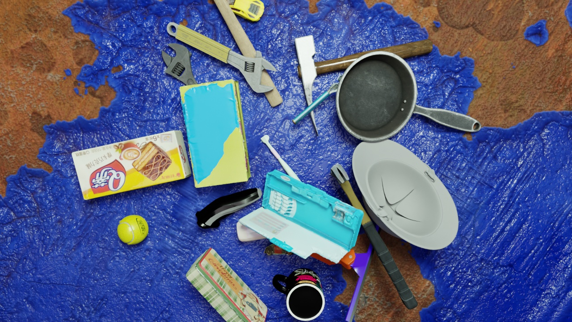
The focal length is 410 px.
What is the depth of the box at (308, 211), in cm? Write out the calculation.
Endpoints: (262, 196), (354, 245)
True size ≈ 21.2 cm
Size in pixels = √((354 − 262)² + (245 − 196)²) = 104 px
Distance from the camera = focal length × true size ÷ size in pixels = 410 × 21.2 ÷ 104 = 83.6 cm
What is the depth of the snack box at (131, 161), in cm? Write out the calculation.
Endpoints: (77, 176), (186, 152)
True size ≈ 24.9 cm
Size in pixels = √((186 − 77)² + (176 − 152)²) = 112 px
Distance from the camera = focal length × true size ÷ size in pixels = 410 × 24.9 ÷ 112 = 91.2 cm
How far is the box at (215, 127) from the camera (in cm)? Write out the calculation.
Endpoints: (208, 82), (222, 184)
True size ≈ 22.3 cm
Size in pixels = √((222 − 208)² + (184 − 82)²) = 103 px
Distance from the camera = focal length × true size ÷ size in pixels = 410 × 22.3 ÷ 103 = 88.8 cm
